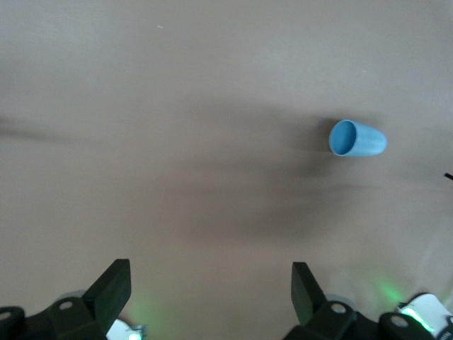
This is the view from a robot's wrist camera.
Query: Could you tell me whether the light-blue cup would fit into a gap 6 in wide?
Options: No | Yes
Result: Yes
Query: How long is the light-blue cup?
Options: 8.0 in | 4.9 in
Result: 4.9 in
